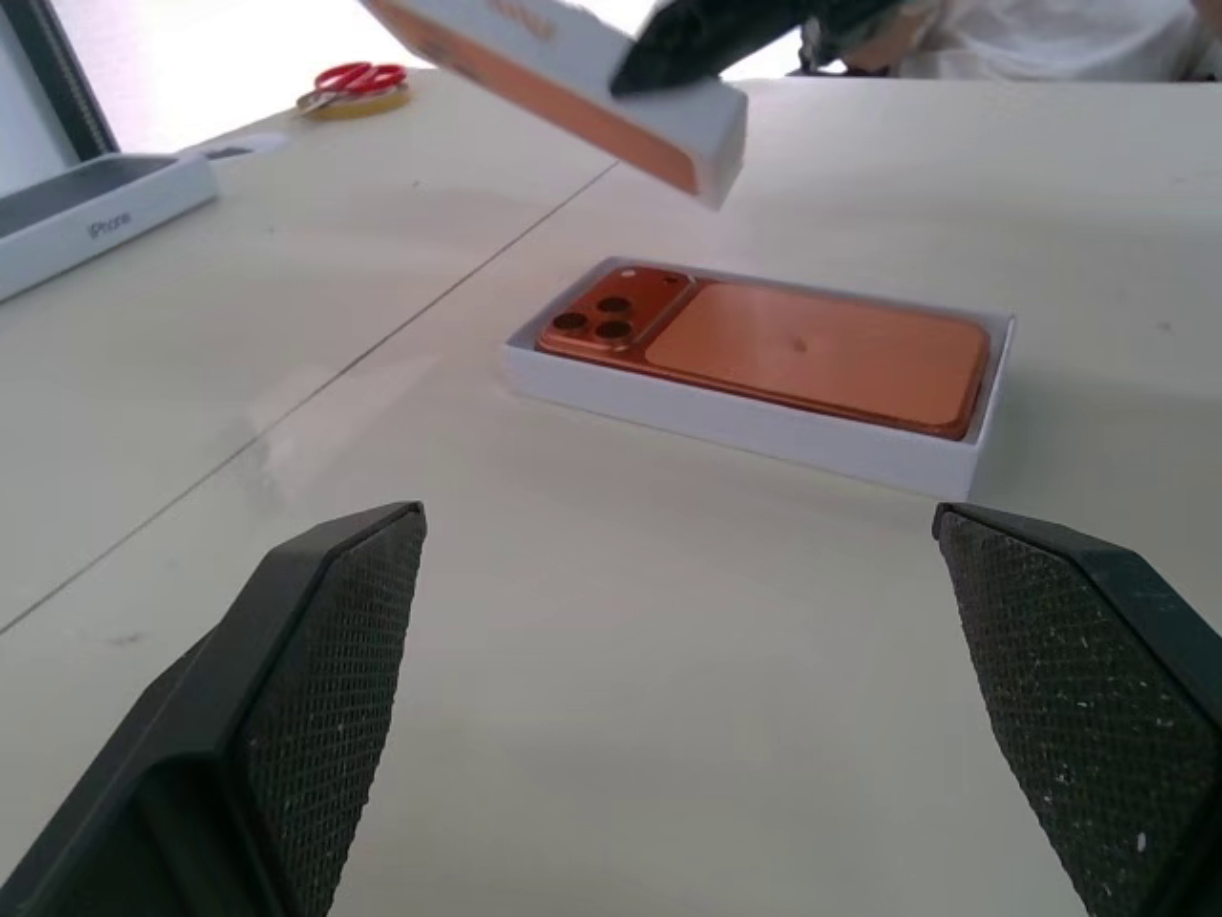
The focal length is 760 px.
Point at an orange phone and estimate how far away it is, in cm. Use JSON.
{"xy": [854, 358], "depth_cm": 25.9}
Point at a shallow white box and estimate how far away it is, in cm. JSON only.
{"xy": [919, 463], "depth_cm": 23.2}
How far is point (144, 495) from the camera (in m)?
0.272
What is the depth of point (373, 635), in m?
0.083
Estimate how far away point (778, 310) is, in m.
0.289
